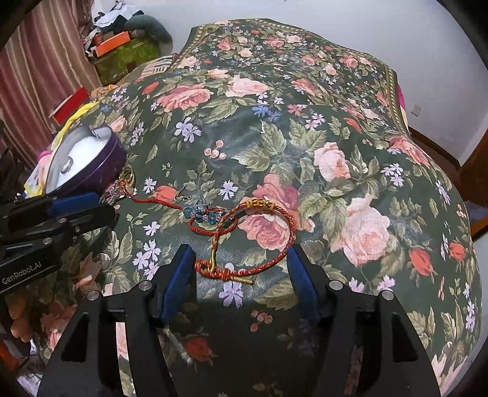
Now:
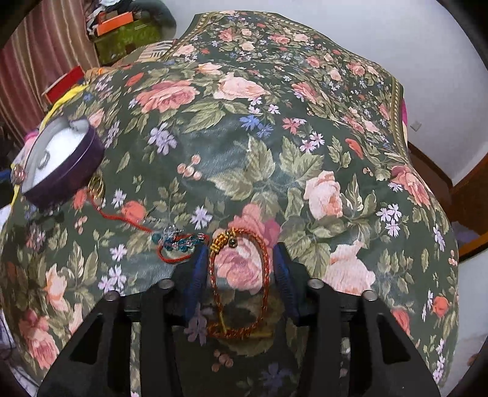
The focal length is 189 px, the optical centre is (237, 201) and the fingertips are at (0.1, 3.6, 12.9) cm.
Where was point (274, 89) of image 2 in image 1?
[276, 86]
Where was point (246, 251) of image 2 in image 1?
[270, 215]
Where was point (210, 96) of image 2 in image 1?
[223, 95]
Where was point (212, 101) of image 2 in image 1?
[225, 98]
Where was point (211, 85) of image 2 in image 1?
[222, 86]
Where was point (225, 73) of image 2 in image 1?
[232, 76]
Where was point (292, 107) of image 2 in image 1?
[294, 99]
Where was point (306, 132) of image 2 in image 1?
[308, 114]
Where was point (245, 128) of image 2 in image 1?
[258, 115]
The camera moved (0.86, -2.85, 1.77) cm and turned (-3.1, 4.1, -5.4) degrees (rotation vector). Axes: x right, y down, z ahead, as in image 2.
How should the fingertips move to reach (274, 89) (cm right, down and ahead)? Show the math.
In image 1: (276, 86)
Lens distortion: too large to triangulate
Estimated depth ~ 19.2 cm
Right of the camera ~ 4.3 cm
Down from the camera ~ -13.2 cm
From the fingertips = (right, down, depth) - fingertips = (4.3, -13.2, 19.2) - (0.1, 3.6, 12.9) = (4.2, -16.8, 6.3) cm
Between the fingers? no
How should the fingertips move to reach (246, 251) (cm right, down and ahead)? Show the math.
In image 1: (270, 215)
Lens distortion: small
Corrected for the turn = (270, 215) rotated by (3.1, -4.1, 5.4) degrees = (255, 207)
Shift in y = 207 - 251 = -44 px
Pixels from centre = 207 - 201 = 6 px
Depth = (focal length * move down - pixels from centre * move ahead) / shift = (189 * (-2.85) - 6 * 1.77) / (-44) = (-538.65 - 10.62) / (-44) = -549.27 / (-44) = 12.5 cm
Right of the camera = (x - centre x) * depth / focal length = (246 - 237) * 12.5 / 189 = 0.6 cm
Down from the camera = (y - centre y) * depth / focal length = (251 - 201) * 12.5 / 189 = 3.3 cm
From the fingertips = (right, down, depth) - fingertips = (0.6, 3.3, 12.5) - (0.1, 3.6, 12.9) = (0.5, -0.3, -0.4) cm
Between the fingers? yes
